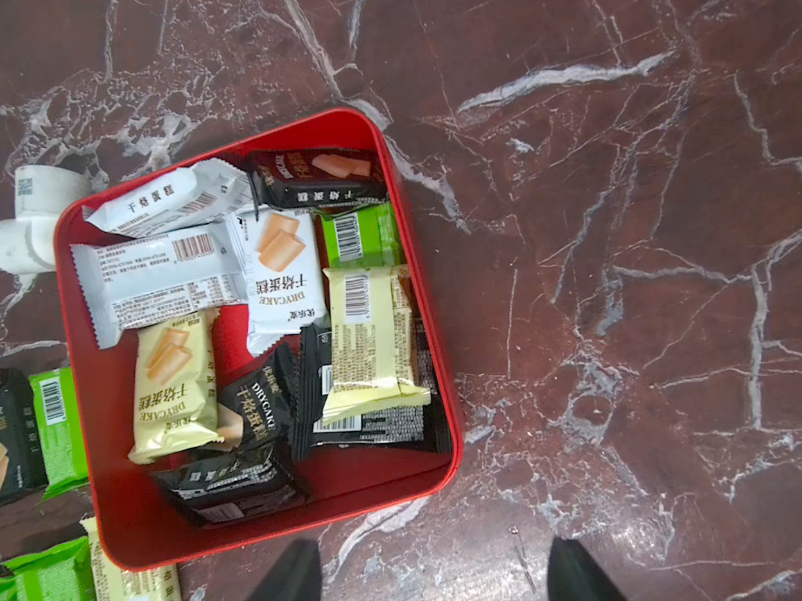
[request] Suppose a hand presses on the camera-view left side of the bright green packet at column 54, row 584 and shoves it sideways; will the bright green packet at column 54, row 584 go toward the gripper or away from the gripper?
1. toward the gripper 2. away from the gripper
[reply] 1
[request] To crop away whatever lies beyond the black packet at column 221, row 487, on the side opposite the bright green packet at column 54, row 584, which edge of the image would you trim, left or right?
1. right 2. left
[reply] 1
